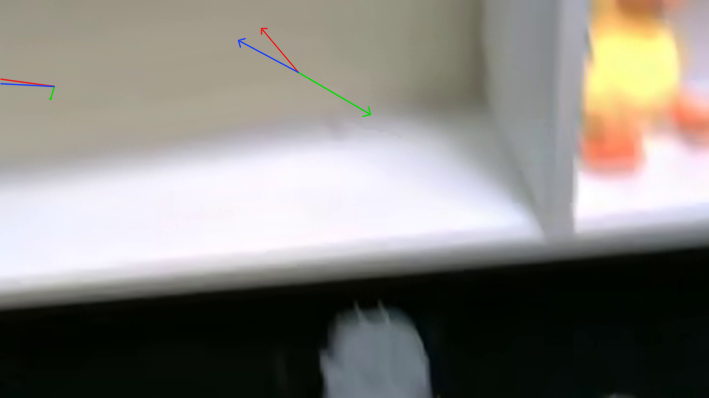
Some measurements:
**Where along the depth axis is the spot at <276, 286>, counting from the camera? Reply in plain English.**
From the viewpoint of this photo, the spot at <276, 286> is 19.0 in away.

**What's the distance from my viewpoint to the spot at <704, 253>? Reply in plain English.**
The estimated depth of the spot at <704, 253> from the camera is 18.2 in.

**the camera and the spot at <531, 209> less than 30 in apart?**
yes

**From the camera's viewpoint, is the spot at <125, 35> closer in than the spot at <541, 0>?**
no

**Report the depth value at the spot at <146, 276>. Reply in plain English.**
Looking through the camera, the spot at <146, 276> is about 14.0 in away.

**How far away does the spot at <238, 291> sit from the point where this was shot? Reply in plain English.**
Relative to the camera, the spot at <238, 291> sits at a depth of 18.9 in.

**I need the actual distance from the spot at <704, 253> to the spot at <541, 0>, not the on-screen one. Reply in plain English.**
The spot at <541, 0> lies at a distance from the spot at <704, 253> of about 9.6 in.

